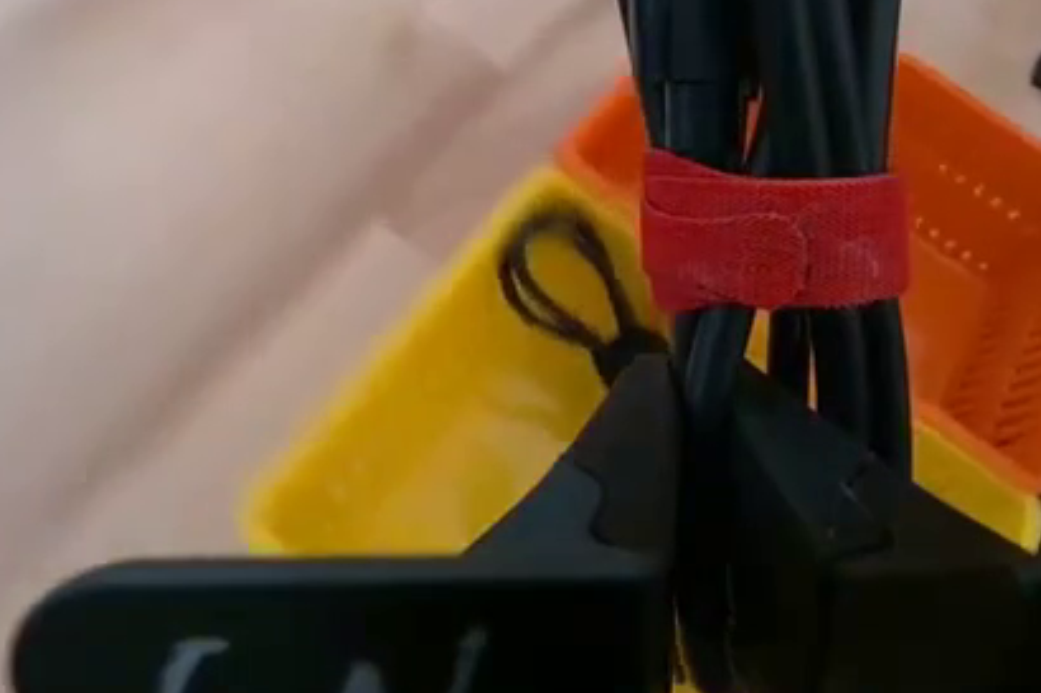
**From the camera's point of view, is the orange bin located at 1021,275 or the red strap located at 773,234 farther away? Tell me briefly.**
I think the orange bin.

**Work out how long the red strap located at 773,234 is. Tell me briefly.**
Approximately 30 mm.

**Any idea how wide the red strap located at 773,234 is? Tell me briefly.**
14 mm wide.

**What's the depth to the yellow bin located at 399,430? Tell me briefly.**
210 mm, roughly.

